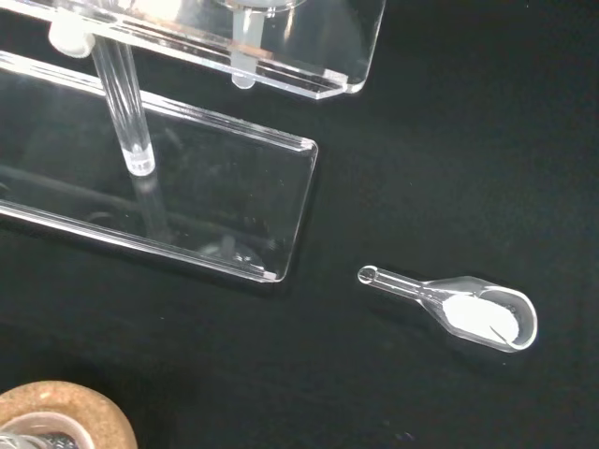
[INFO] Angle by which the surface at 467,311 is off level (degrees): 24°
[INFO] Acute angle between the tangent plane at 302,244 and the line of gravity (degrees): 90°
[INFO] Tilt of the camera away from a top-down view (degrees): 22°
